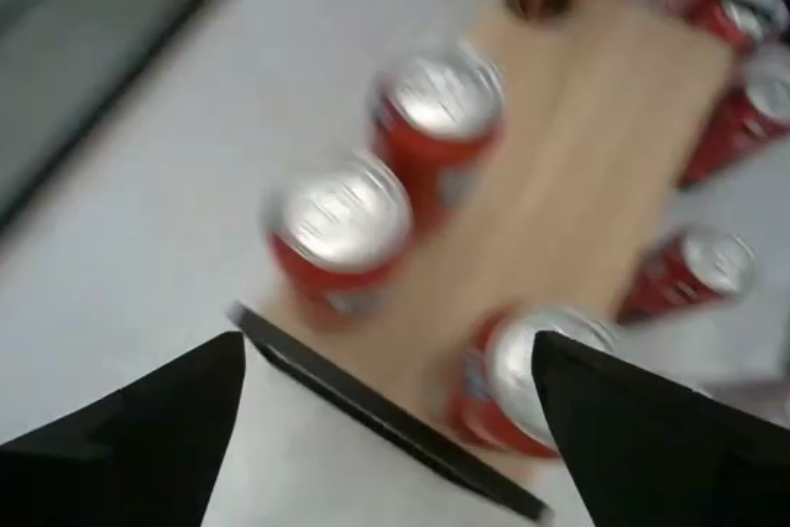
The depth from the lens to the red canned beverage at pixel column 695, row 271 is 347mm.
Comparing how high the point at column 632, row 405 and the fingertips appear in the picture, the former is lower.
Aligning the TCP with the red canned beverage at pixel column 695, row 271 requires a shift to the right.
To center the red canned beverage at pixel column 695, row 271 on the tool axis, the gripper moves 252mm to the right and 66mm down.
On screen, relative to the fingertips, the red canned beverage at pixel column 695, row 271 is higher.
